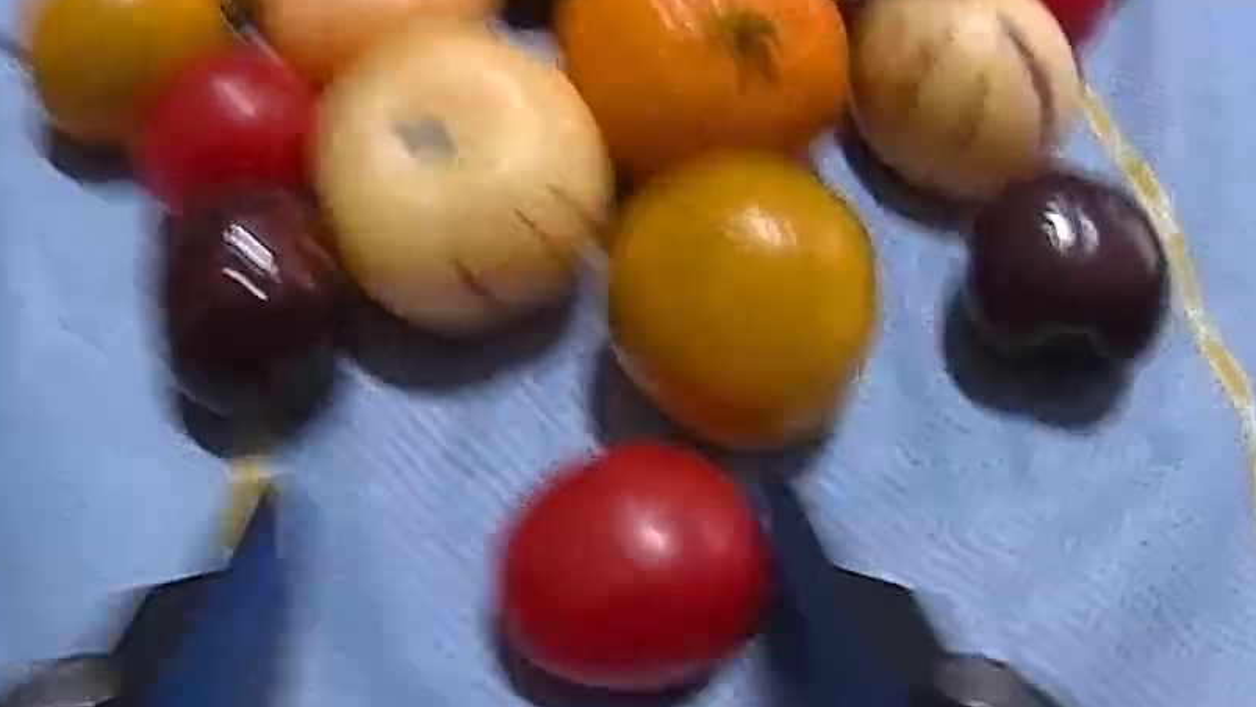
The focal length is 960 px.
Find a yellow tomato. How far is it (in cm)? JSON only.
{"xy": [746, 287], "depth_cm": 11.3}
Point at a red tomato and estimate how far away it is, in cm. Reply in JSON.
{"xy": [632, 570], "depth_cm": 10.1}
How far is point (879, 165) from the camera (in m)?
0.160
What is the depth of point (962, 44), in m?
0.137
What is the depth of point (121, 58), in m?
0.153
